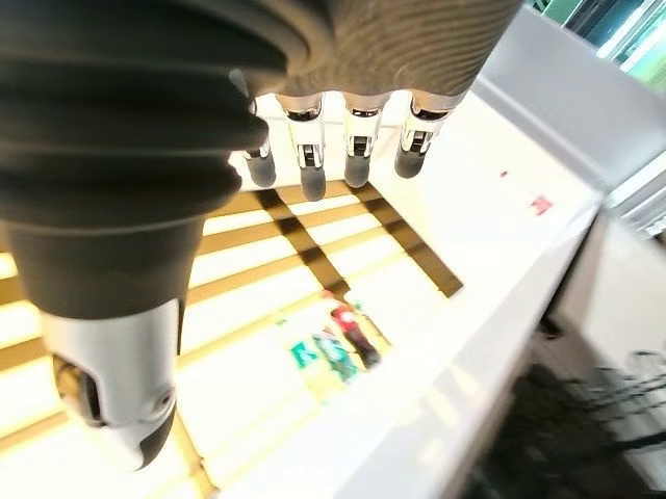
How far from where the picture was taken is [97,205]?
61 mm

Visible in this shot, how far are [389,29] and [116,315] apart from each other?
0.309 ft

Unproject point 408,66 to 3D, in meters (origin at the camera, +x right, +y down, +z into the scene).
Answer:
(0.026, -0.057, 0.094)

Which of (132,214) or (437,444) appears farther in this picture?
(437,444)

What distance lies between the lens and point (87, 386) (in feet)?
0.271

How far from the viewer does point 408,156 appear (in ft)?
0.566

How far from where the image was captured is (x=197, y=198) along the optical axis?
7.0 centimetres

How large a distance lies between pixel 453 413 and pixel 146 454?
0.501 ft

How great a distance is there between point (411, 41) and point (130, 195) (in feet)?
0.255

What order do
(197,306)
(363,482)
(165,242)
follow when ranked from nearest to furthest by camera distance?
(165,242), (363,482), (197,306)

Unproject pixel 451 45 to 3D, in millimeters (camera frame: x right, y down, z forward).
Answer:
(36, -59, 88)

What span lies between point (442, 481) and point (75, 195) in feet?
0.582

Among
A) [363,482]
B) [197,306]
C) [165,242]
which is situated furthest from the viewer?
[197,306]

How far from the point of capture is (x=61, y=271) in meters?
0.067

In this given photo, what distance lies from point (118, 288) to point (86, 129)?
33 mm

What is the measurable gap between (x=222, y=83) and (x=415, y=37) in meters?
0.052

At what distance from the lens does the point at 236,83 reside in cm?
6.7

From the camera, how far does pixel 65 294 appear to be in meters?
0.070

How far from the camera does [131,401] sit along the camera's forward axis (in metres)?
0.089

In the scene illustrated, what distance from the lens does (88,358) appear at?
0.260 ft

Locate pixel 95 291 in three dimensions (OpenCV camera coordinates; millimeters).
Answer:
(-48, 6, 71)

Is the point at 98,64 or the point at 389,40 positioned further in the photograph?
the point at 389,40

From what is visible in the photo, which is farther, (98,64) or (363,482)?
(363,482)
